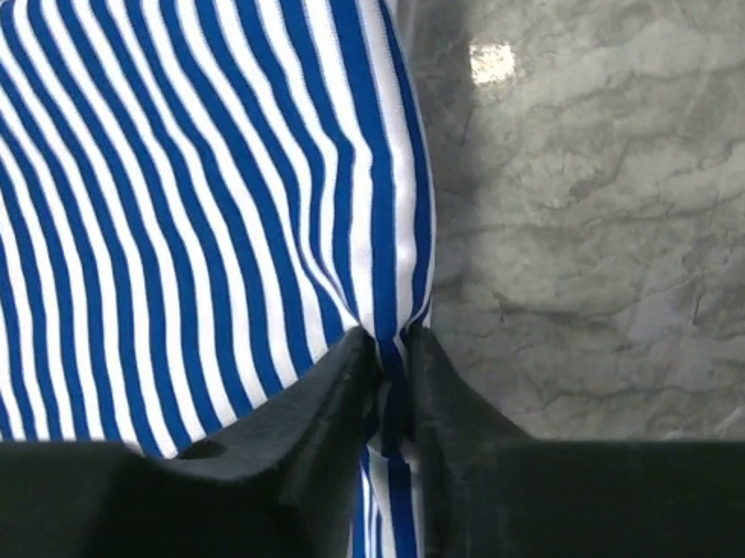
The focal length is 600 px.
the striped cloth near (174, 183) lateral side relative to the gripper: left
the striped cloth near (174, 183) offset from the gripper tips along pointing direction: 3 centimetres
